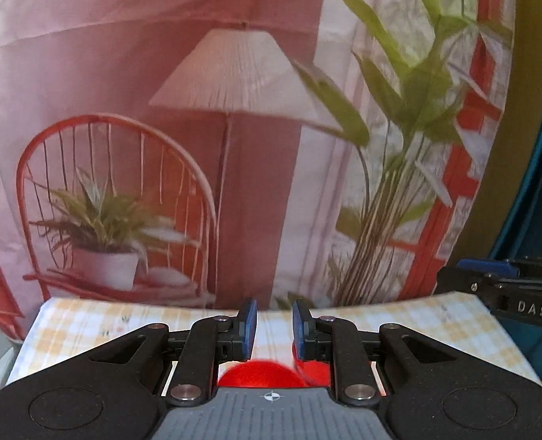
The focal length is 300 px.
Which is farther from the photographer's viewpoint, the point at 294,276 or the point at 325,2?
the point at 294,276

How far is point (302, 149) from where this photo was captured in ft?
1.473

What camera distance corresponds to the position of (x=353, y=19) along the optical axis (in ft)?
1.150

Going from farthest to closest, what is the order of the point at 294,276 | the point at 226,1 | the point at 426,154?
the point at 294,276, the point at 426,154, the point at 226,1

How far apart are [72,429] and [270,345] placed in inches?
17.33

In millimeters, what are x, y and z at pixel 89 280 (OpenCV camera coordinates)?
(-381, 122, 526)

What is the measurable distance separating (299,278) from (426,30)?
522 millimetres

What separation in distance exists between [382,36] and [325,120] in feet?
0.558

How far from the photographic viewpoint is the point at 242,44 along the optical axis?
1.181 feet

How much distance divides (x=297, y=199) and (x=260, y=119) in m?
0.149

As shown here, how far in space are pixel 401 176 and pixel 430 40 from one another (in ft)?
0.820

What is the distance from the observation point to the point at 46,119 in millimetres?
365

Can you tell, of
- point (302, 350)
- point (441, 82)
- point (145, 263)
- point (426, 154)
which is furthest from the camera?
point (145, 263)

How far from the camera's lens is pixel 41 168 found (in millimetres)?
403

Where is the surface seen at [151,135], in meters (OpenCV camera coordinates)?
(-0.182, -0.130, 0.410)

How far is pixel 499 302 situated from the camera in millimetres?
147

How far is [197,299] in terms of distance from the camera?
1.916 feet

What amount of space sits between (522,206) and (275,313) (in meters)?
0.712

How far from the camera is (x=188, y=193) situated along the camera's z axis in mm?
465

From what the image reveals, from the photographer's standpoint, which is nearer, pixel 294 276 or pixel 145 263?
pixel 145 263

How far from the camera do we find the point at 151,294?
0.556 m

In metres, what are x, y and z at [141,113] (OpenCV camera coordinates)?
(-0.193, -0.161, 0.391)

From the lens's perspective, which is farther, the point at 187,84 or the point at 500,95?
the point at 500,95
